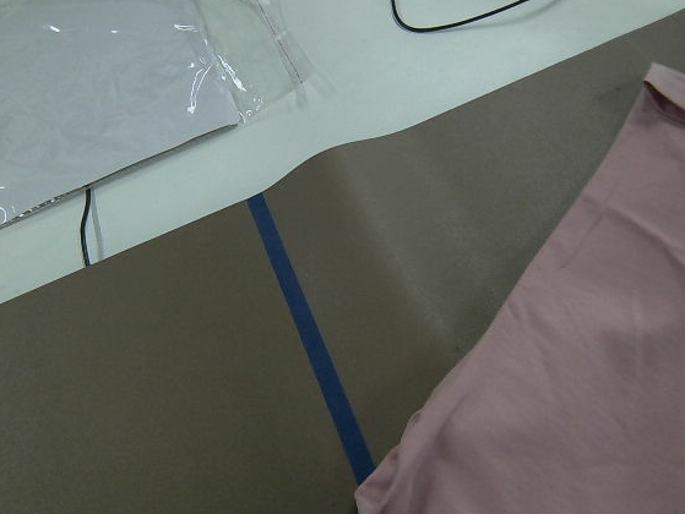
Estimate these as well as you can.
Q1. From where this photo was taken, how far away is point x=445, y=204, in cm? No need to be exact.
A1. about 31 centimeters

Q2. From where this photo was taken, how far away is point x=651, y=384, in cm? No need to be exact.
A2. about 25 centimeters

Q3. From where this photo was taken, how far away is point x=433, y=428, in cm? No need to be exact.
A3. about 25 centimeters

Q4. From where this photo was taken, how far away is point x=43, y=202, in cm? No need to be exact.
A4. about 50 centimeters

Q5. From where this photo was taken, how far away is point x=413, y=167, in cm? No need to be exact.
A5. about 32 centimeters

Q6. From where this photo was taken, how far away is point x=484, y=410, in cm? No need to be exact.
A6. about 25 centimeters

